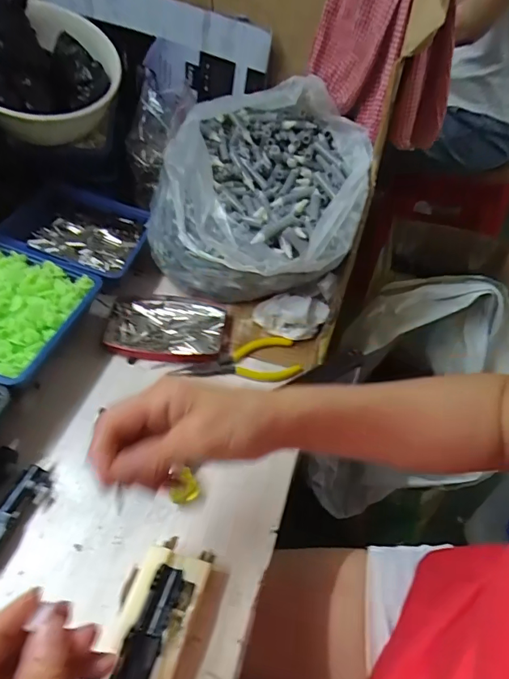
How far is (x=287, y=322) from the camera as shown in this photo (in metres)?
0.474

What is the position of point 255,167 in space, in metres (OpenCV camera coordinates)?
(0.001, -0.189, 0.499)

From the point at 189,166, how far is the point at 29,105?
0.663ft

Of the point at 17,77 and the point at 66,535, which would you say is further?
the point at 17,77

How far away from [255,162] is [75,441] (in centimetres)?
34.1

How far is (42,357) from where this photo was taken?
40.0 cm

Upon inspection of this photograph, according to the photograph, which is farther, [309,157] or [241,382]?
[309,157]

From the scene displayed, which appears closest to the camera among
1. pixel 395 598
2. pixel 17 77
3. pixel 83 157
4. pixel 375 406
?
pixel 375 406

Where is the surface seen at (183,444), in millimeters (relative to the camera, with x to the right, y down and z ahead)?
(-39, 58, 252)

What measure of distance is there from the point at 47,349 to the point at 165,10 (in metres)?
0.418

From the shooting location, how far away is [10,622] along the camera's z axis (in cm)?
20.3

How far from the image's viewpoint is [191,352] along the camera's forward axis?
1.518 feet

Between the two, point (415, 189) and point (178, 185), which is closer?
point (178, 185)

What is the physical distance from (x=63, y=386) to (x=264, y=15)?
1.560ft

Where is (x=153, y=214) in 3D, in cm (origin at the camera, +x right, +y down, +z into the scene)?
(-11.2, -13.9, 50.6)

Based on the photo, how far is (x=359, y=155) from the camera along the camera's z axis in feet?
1.524

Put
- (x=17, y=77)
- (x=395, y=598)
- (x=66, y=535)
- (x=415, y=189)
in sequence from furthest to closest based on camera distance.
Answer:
(x=415, y=189)
(x=17, y=77)
(x=395, y=598)
(x=66, y=535)

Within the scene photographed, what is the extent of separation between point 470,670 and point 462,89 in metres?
1.107

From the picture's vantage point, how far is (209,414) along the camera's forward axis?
0.257 meters

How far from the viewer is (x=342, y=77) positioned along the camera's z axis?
490 millimetres

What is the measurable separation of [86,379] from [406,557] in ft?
1.181

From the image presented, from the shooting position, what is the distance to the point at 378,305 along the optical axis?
0.648 metres

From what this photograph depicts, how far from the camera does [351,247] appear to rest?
0.455 meters
